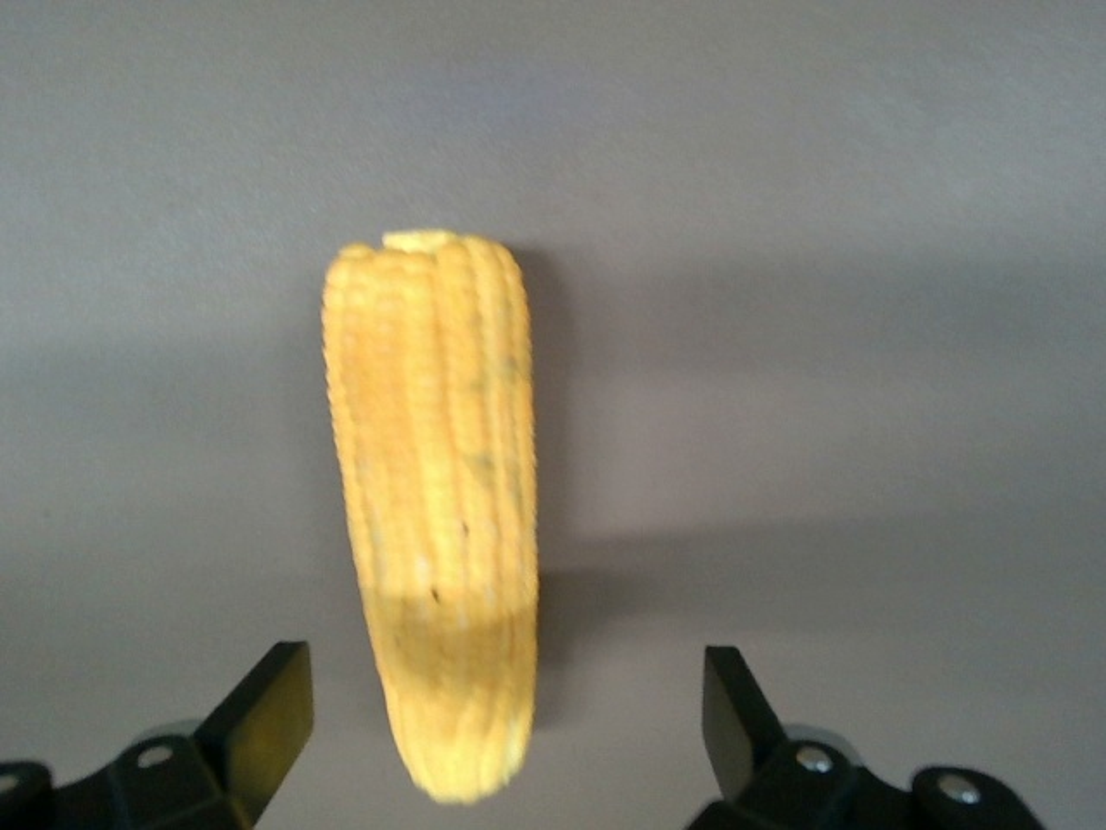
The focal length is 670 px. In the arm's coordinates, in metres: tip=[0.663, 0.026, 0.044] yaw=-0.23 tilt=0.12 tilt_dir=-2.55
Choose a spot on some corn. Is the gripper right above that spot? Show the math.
Corn: at (443, 552)
Spot straight below the gripper: (518, 642)
Gap right in the picture: about -0.016 m
Gap up in the picture: about 0.028 m
Picture right, in the arm's axes = (cos(yaw), sin(yaw)) = (cos(-0.23), sin(-0.23)) = (0.974, -0.228)
Picture up, in the arm's axes = (-sin(yaw), cos(yaw)) = (0.228, 0.974)
Move = gap right * picture right + gap up * picture up = -0.016 * (0.974, -0.228) + 0.028 * (0.228, 0.974) = (-0.009, 0.031) m
New position = tip + move = (0.663, 0.026) + (-0.009, 0.031) = (0.654, 0.057) m
Length of the move = sqrt((-0.009)^2 + 0.031^2) = 0.032 m
Lined up (within 0.02 m)? 0.032 >= 0.02, so no
